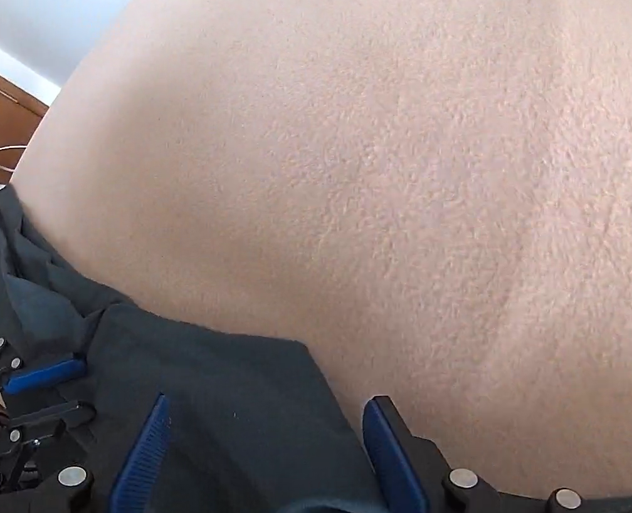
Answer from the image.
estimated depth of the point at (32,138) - 44 centimeters
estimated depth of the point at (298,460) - 11 centimeters
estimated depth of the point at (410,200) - 15 centimeters
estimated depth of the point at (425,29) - 18 centimeters
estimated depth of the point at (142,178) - 23 centimeters
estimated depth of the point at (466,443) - 11 centimeters
